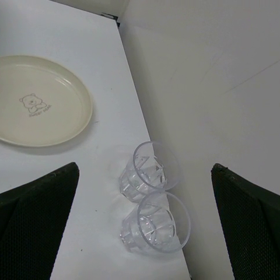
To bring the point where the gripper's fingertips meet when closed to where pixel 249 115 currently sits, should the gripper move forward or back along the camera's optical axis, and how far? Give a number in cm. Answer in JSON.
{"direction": "forward", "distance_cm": 15.9}

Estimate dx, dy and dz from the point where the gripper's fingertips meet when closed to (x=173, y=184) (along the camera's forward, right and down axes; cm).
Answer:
(27.0, 5.8, 6.4)

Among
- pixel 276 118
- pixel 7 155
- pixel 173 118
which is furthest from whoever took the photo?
pixel 173 118

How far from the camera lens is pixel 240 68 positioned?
0.32 meters

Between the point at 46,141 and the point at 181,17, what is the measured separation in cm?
34.7

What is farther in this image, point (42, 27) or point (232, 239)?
point (42, 27)

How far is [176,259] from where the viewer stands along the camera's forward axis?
38.1cm

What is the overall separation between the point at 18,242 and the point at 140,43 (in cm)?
59.0

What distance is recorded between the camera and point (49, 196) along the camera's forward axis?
4.33 inches

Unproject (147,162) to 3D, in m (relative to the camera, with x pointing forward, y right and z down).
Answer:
(0.456, 0.016, 0.046)

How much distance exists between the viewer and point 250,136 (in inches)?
12.10

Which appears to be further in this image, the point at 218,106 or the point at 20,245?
the point at 218,106

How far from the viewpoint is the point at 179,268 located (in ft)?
1.23

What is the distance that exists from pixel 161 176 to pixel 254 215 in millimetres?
368

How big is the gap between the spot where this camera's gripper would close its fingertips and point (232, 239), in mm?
66

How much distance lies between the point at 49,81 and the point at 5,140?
15.8 centimetres

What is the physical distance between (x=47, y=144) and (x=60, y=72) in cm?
17.1

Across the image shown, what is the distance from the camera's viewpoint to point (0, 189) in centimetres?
32.7

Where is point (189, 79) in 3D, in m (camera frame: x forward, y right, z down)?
(0.424, 0.093, -0.114)

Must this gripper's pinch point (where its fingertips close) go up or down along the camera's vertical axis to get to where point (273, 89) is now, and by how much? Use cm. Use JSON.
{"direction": "up", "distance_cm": 8.2}

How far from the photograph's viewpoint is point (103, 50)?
590mm

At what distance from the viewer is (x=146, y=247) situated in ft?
1.06

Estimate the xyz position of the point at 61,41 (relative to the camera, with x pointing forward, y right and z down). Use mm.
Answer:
(543, -184, -232)

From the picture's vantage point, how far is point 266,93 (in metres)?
0.29

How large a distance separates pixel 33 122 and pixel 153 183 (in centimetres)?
24.1

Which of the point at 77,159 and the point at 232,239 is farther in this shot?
the point at 77,159

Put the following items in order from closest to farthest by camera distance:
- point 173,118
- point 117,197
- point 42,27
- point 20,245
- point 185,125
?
point 20,245
point 117,197
point 185,125
point 173,118
point 42,27
